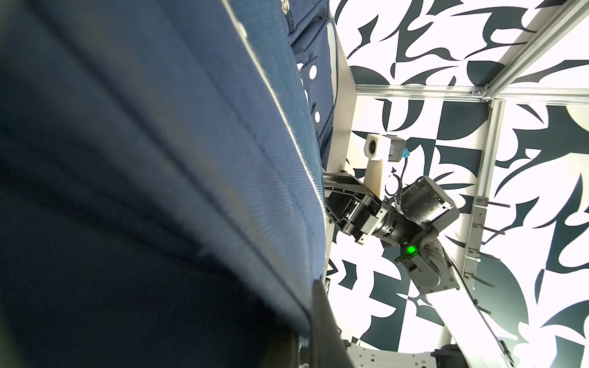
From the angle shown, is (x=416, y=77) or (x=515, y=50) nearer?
(x=515, y=50)

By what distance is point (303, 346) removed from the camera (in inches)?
2.48

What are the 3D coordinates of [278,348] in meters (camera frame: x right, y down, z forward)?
(-0.007, 0.048, 0.062)

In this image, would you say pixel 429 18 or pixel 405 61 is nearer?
pixel 429 18

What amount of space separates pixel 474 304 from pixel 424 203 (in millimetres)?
173

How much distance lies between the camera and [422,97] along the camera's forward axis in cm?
75.5

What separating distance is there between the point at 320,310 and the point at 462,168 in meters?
0.842

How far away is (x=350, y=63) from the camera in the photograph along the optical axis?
2.270ft

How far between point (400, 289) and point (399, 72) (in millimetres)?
721

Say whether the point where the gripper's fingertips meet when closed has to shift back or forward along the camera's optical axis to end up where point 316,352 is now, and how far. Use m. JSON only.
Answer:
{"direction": "back", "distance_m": 0.033}

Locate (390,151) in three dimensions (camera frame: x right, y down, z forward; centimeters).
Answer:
(12.3, -3.3, 28.5)

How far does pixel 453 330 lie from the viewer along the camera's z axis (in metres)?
0.331

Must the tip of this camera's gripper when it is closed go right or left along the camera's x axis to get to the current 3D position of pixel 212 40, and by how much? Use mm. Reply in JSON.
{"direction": "left", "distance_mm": 21}

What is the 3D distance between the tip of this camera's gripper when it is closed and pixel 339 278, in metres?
0.843

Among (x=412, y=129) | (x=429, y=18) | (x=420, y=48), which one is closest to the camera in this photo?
(x=429, y=18)

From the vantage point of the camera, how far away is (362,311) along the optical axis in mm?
811

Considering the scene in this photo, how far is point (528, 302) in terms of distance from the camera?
62.3 centimetres

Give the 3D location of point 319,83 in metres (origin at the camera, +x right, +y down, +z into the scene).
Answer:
(0.026, -0.121, 0.286)

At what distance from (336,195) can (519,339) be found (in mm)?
824

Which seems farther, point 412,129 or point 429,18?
point 412,129

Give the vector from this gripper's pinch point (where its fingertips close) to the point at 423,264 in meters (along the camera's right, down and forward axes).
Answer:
(0.182, 0.070, 0.211)

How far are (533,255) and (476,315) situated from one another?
1.760 feet

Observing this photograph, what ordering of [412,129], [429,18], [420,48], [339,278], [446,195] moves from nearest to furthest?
[446,195]
[429,18]
[420,48]
[412,129]
[339,278]

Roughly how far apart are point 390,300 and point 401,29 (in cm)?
82.4

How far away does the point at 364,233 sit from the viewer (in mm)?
290

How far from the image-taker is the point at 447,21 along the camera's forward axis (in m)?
0.458

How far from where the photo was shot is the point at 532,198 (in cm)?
63.3
